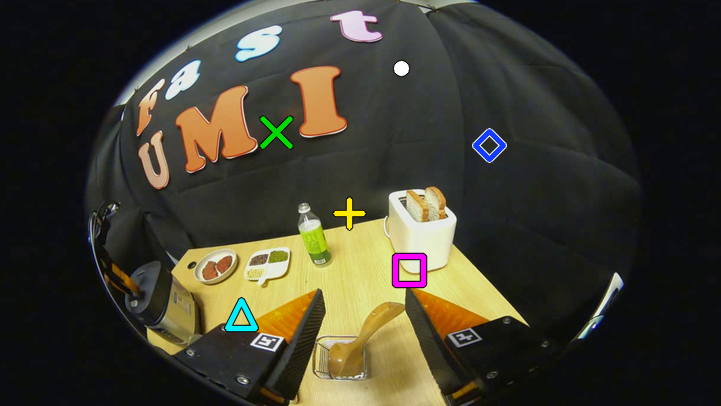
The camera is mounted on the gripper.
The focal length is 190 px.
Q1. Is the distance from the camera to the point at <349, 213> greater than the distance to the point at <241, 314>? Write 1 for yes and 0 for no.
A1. 1

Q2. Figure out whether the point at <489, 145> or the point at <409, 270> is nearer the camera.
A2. point at <409, 270>

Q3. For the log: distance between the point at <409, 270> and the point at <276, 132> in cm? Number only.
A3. 61.0

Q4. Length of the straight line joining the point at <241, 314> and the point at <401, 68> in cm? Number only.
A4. 99.2

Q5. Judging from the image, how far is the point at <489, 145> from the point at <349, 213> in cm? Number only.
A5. 59.9

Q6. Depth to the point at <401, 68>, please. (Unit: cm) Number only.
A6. 50.2

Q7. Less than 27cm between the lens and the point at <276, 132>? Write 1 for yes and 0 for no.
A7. 0

